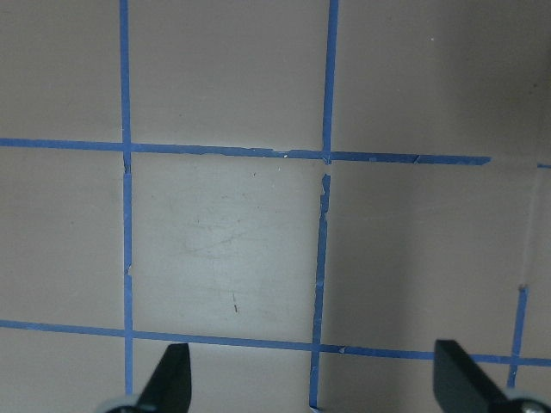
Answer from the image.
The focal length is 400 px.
- the spot at pixel x=358, y=267 depth value: 47.9 centimeters
- the spot at pixel x=333, y=203 z distance from camera: 47.0 centimeters
- the spot at pixel x=515, y=112 depth from viewpoint: 44.2 centimeters
- larger camera distance the spot at pixel x=485, y=395 or the spot at pixel x=37, y=35: The spot at pixel x=37, y=35
- the spot at pixel x=386, y=324 camera depth: 48.7 centimeters
- depth of the spot at pixel x=369, y=253: 47.6 centimeters
